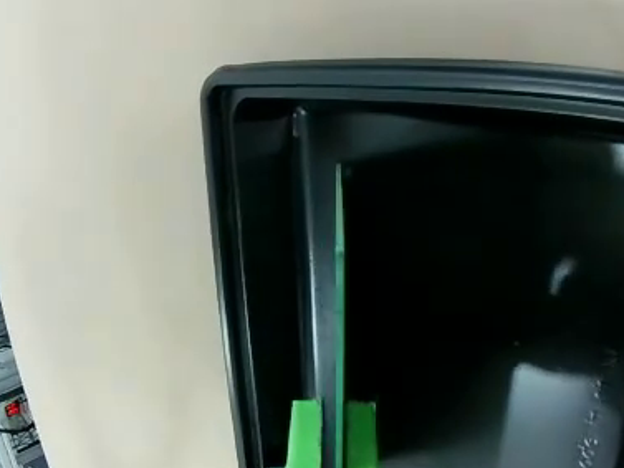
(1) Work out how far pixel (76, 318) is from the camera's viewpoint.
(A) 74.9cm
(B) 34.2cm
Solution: B
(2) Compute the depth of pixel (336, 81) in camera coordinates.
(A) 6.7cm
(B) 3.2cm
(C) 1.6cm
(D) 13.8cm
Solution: D
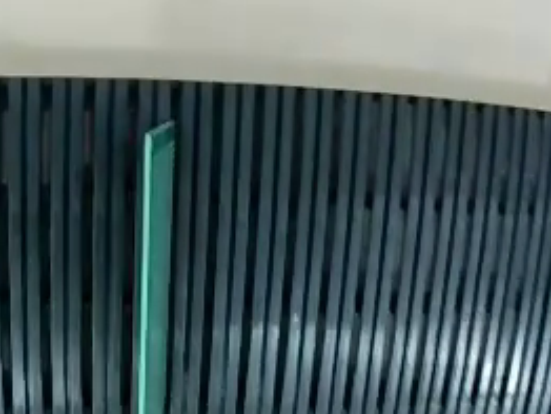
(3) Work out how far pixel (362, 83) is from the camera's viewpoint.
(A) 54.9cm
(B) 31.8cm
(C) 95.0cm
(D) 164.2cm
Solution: B
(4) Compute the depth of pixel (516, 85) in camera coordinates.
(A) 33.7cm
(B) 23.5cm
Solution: A
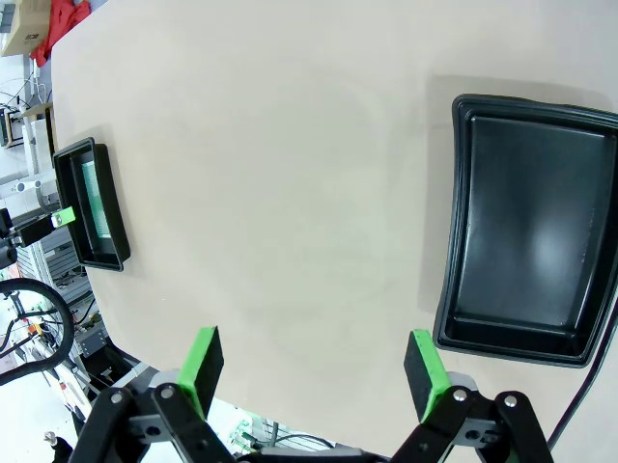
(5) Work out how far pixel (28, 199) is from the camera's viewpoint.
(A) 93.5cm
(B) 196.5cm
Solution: B
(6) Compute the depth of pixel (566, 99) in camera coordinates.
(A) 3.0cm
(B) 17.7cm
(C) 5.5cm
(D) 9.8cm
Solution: B
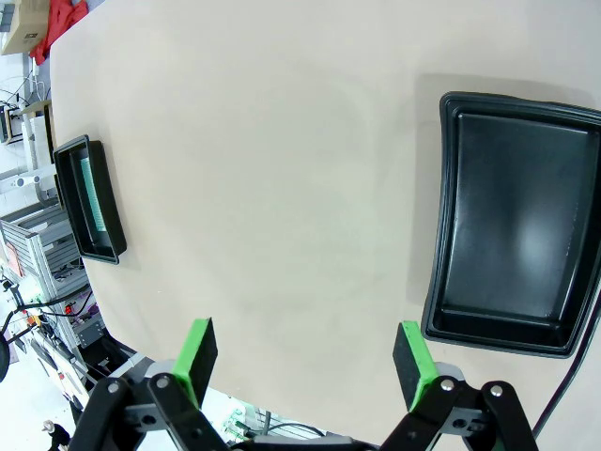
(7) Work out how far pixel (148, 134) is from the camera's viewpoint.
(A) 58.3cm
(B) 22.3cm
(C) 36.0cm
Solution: C
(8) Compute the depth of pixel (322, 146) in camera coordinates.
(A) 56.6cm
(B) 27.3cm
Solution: B
